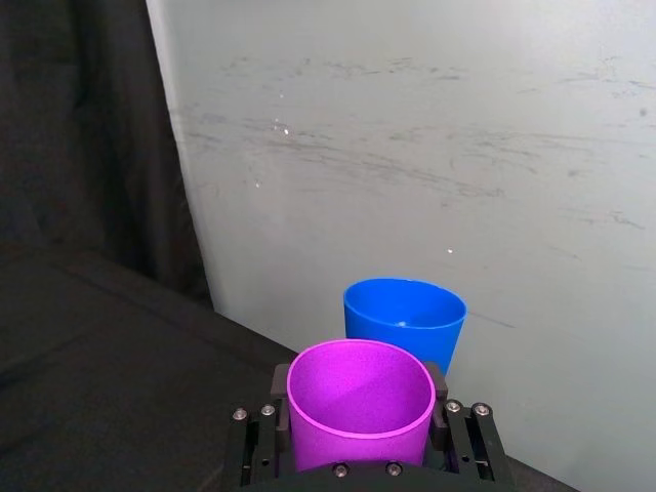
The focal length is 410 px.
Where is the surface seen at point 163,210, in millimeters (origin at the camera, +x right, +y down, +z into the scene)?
(-354, -78, 870)

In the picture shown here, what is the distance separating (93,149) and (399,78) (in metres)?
0.560

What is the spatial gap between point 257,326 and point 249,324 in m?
0.032

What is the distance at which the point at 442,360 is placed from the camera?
205 millimetres

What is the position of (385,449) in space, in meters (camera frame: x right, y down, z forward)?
(0.017, 0.060, 0.119)

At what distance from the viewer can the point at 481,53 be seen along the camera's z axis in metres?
0.476

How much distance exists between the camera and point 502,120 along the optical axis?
486 millimetres

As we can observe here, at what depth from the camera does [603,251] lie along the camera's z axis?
0.466 metres

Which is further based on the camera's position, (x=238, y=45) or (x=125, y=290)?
(x=238, y=45)

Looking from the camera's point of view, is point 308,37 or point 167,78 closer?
point 308,37

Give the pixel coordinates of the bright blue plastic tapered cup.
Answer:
(405,319)

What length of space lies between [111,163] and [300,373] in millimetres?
758

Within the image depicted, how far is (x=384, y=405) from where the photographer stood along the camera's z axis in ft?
0.537

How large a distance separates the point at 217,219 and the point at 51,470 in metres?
0.660

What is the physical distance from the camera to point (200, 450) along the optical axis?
1.085 ft

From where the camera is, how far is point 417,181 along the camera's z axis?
0.583 metres

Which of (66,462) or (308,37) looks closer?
(66,462)

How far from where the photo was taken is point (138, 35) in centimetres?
74.8
